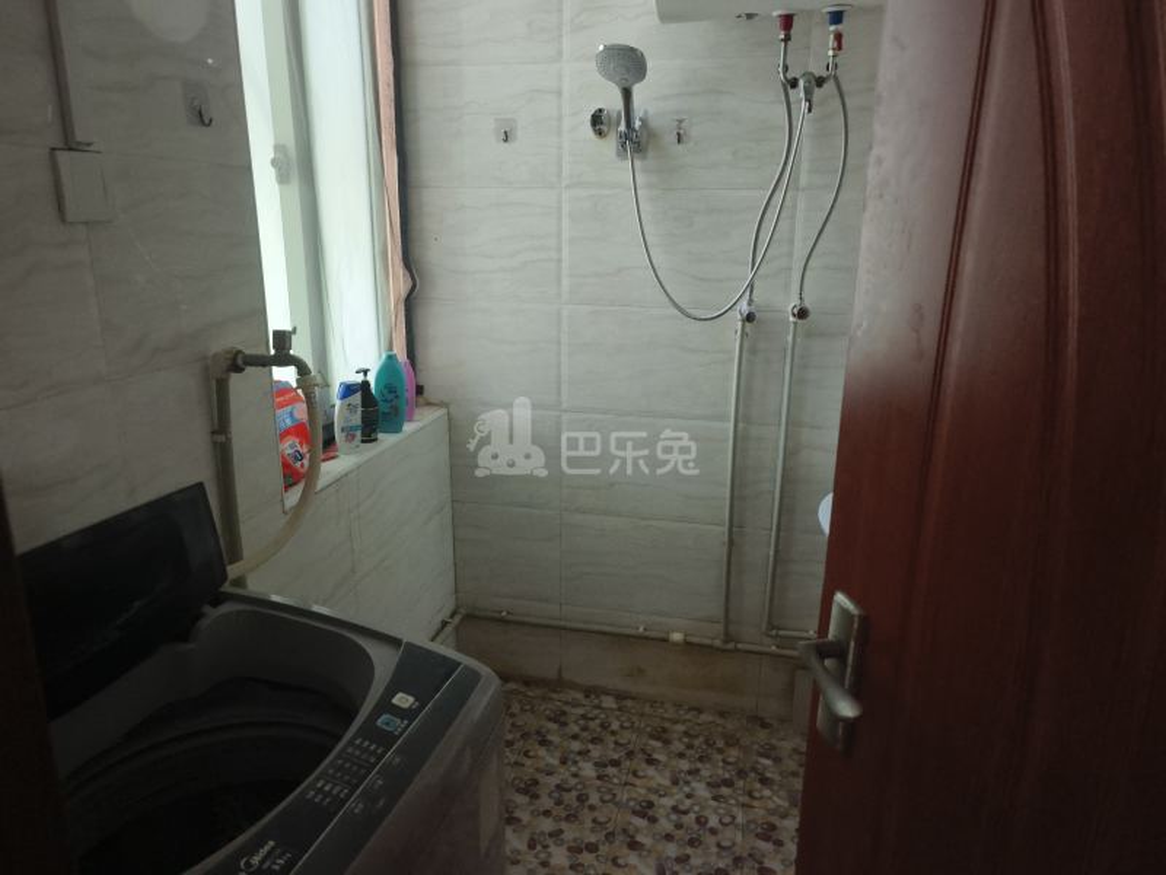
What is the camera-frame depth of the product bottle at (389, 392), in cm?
201.8
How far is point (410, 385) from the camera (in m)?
2.123
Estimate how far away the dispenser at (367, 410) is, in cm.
194.0
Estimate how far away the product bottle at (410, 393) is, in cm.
214.7
